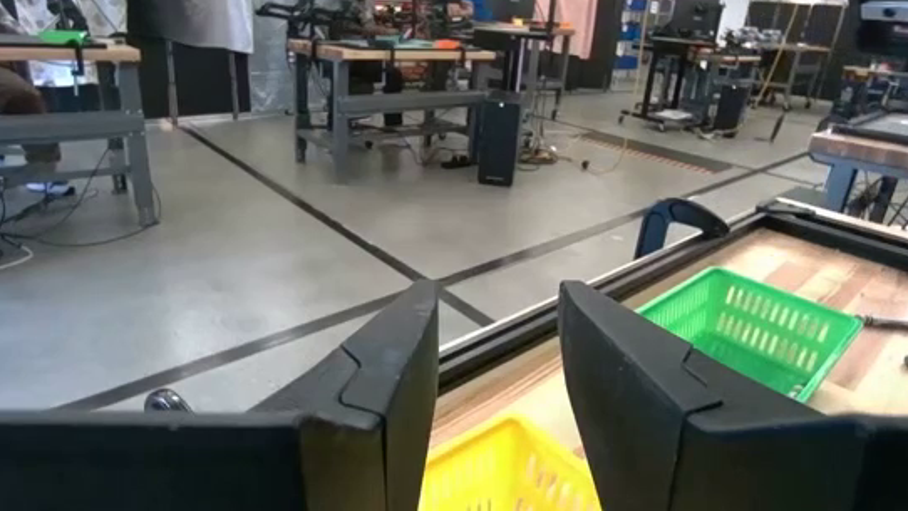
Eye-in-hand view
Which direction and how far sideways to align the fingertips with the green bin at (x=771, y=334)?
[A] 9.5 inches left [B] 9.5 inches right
[B] 9.5 inches right
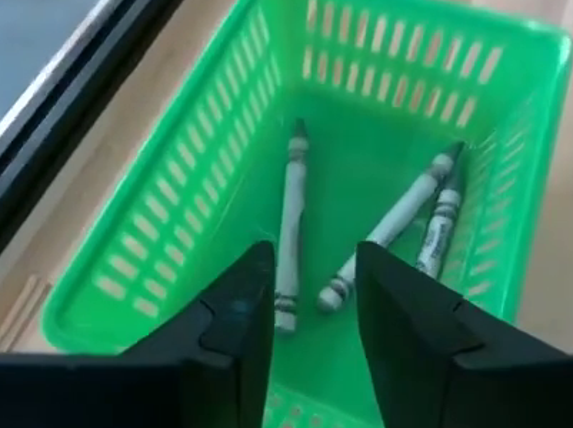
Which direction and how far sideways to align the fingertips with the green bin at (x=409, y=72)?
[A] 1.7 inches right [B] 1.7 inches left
[A] 1.7 inches right
